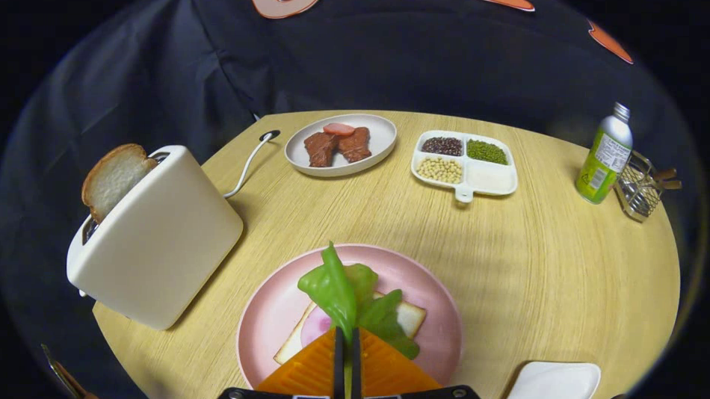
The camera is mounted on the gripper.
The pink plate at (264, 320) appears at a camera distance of 20.9 cm.
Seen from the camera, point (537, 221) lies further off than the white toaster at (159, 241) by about 6.4 cm.
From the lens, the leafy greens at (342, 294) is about 14.9 cm away.
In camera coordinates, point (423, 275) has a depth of 21.0 cm.
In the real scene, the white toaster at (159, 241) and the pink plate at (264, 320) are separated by 15.0 cm, point to point.
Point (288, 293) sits 23.4 cm from the camera.
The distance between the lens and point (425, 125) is 49.7 cm.
